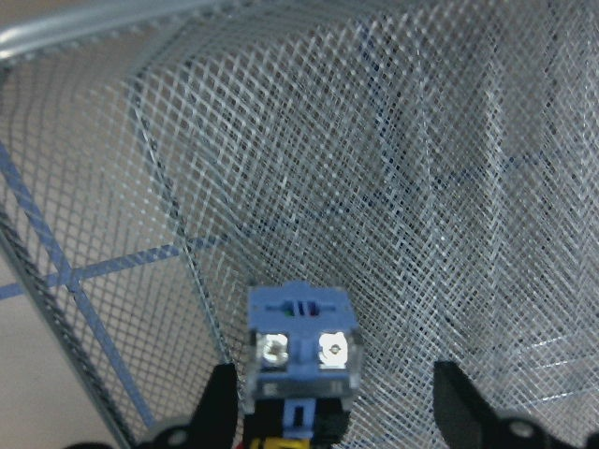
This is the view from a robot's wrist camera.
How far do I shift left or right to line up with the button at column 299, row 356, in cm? left 1.2
